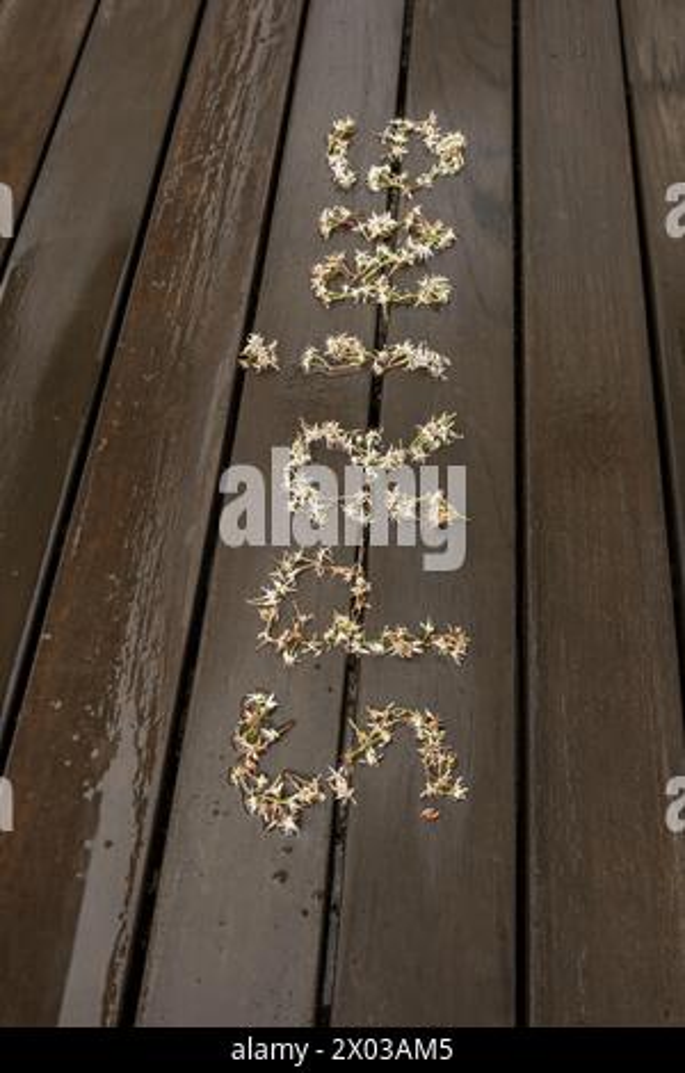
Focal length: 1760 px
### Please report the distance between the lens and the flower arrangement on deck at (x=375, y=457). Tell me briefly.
Roughly 1.140 m.

